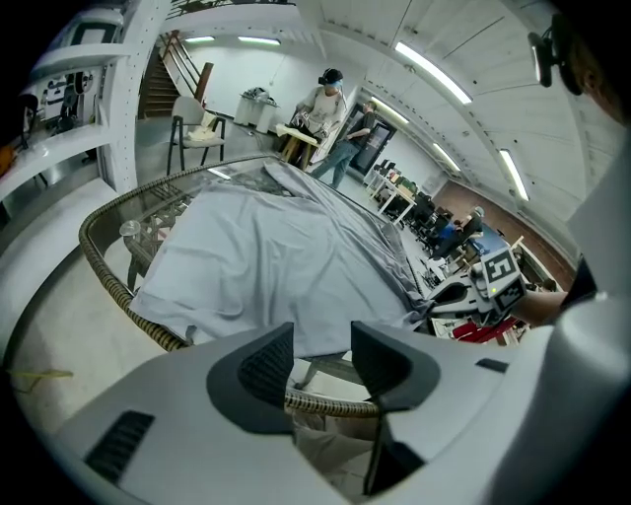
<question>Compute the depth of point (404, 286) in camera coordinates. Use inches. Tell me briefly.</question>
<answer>Point (404, 286) appears at a camera distance of 11.8 inches.</answer>
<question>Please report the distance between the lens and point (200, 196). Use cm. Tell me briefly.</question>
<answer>The estimated depth of point (200, 196) from the camera is 20.9 centimeters.</answer>
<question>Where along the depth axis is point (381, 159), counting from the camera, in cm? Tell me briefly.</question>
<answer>The camera is separated from point (381, 159) by 443.3 centimeters.</answer>
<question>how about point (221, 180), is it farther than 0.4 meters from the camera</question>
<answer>nope</answer>
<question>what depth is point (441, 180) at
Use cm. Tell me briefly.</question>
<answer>Point (441, 180) appears at a camera distance of 412.0 centimeters.</answer>
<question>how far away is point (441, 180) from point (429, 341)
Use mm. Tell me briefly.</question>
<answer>distance from point (429, 341) to point (441, 180) is roughly 6419 millimeters</answer>
